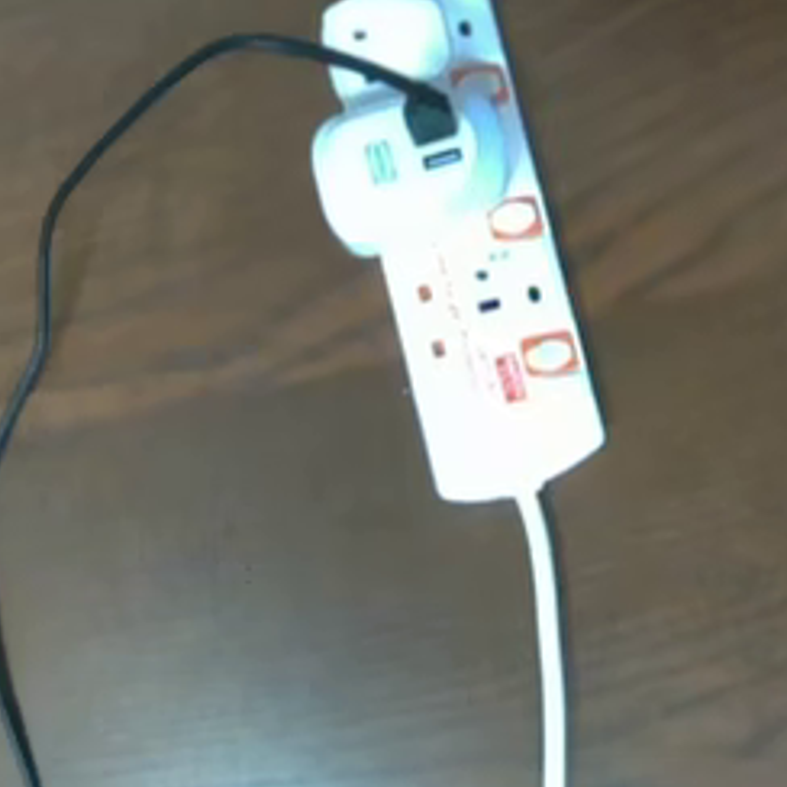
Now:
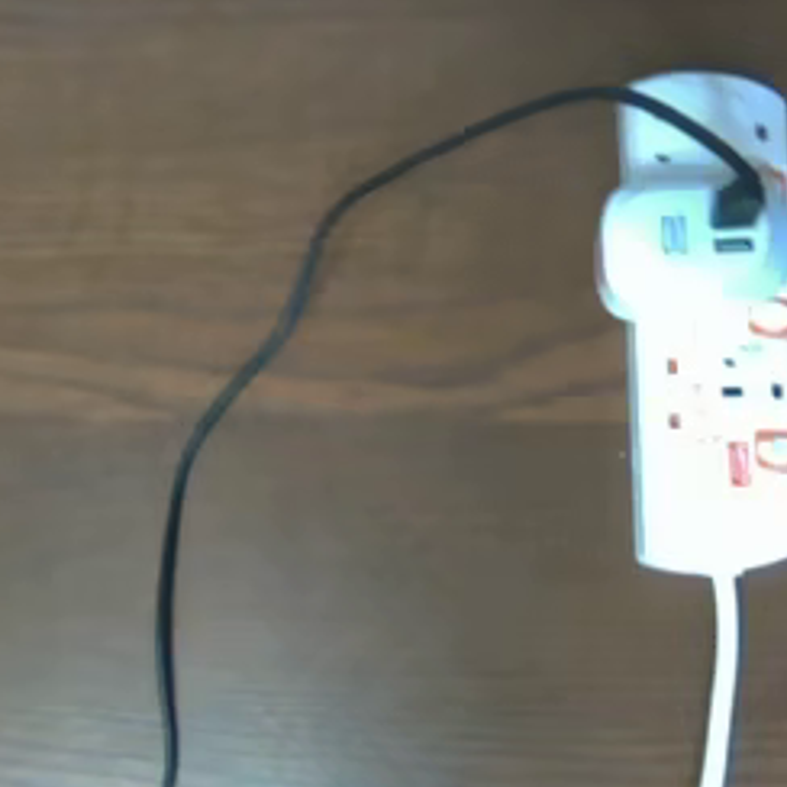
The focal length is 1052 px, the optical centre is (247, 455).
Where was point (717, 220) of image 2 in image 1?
[416, 138]
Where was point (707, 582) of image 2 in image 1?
[511, 503]
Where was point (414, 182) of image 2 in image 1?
[145, 160]
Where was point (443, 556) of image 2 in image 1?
[253, 535]
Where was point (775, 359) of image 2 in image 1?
[525, 261]
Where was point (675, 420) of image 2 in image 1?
[439, 348]
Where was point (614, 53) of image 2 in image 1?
out of view
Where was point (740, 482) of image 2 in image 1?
[515, 396]
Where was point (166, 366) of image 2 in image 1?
out of view
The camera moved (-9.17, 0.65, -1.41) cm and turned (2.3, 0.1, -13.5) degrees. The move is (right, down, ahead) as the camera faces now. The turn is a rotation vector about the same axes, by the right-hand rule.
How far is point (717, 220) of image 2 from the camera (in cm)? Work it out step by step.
Match in image 1: (416, 138)
Lens distortion: small
Without the rotation = (416, 138) rotated by (-2.3, -0.1, 13.5) degrees = (476, 230)
Shift in x = 476 - 717 = -241 px
Pixels from centre = 476 - 247 = 229 px
Depth = (focal length · move right - pixels from centre · move ahead) / shift = (1052 · (-9.17) - 229 · (-1.41)) / (-241) = (-9646.84 - (-322.89)) / (-241) = -9323.95 / (-241) = 38.7 cm
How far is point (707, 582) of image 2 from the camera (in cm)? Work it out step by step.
Match in image 1: (511, 503)
Lens distortion: small
Without the rotation = (511, 503) rotated by (-2.3, -0.1, 13.5) degrees = (487, 605)
Shift in x = 487 - 707 = -220 px
Pixels from centre = 487 - 247 = 240 px
Depth = (focal length · move right - pixels from centre · move ahead) / shift = (1052 · (-9.17) - 240 · (-1.41)) / (-220) = (-9646.84 - (-338.4)) / (-220) = -9308.44 / (-220) = 42.3 cm
